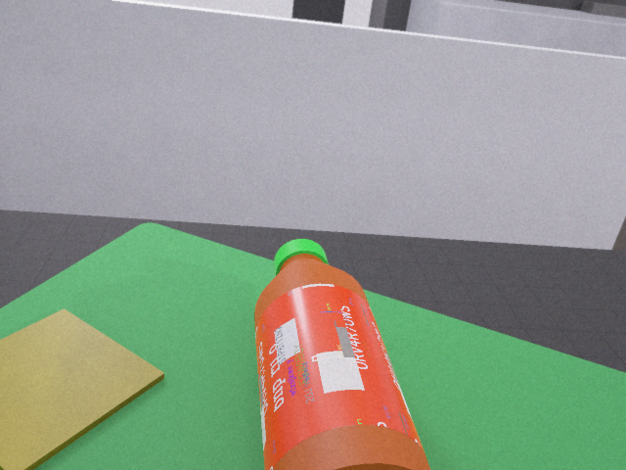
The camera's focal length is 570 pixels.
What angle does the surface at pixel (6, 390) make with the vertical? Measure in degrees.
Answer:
Around 90°.
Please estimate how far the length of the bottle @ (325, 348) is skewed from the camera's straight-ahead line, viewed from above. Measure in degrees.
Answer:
Around 11°.
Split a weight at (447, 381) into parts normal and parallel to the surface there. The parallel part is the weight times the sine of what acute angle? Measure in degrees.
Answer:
Around 0°.
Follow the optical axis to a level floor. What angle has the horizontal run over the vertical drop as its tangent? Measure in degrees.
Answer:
Around 62°.
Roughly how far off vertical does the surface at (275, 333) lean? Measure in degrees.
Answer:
Around 37°.
